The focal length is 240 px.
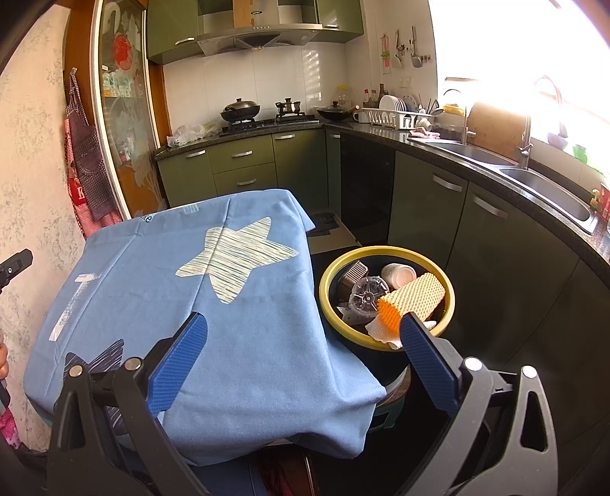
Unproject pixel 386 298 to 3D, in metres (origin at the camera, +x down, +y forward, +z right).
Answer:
(0.064, 0.296, 0.111)

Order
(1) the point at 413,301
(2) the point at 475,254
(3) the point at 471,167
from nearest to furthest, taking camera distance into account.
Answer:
(1) the point at 413,301
(3) the point at 471,167
(2) the point at 475,254

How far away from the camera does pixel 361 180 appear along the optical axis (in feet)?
4.08

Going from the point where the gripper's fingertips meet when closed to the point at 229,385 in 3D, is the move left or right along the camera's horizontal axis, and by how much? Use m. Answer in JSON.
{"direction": "left", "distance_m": 0.077}

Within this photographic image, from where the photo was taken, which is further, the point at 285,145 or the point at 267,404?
the point at 285,145

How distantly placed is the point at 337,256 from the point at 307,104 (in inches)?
56.60

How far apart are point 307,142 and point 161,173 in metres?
1.10

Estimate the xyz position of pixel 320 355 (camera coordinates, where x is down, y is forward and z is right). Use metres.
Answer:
(0.113, 0.235, 0.019)

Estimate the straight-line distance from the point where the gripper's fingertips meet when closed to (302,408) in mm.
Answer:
126

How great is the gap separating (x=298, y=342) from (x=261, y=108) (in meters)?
2.09

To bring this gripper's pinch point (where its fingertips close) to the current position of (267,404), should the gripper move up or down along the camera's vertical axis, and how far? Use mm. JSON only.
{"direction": "down", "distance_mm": 112}

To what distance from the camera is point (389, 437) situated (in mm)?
597

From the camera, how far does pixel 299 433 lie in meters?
0.17

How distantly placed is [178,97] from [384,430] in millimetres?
2608

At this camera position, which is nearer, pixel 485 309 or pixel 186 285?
pixel 186 285

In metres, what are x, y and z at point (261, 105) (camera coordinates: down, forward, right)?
(-1.284, 1.782, -0.366)

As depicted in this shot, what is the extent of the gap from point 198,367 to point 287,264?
205mm

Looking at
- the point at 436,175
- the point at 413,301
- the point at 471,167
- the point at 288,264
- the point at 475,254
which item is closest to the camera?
the point at 413,301

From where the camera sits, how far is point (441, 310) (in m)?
0.33

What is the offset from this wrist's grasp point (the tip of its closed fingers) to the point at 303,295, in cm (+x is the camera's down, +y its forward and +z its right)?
(2.3, 18.2, -0.1)

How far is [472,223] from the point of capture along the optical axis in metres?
0.56

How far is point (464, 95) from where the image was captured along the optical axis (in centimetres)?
86.1

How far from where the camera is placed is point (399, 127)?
3.588 feet

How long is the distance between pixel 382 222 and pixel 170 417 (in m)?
1.14

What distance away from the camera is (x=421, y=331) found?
87 millimetres

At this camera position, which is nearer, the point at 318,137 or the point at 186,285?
the point at 186,285

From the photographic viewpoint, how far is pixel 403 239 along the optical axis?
0.98 meters
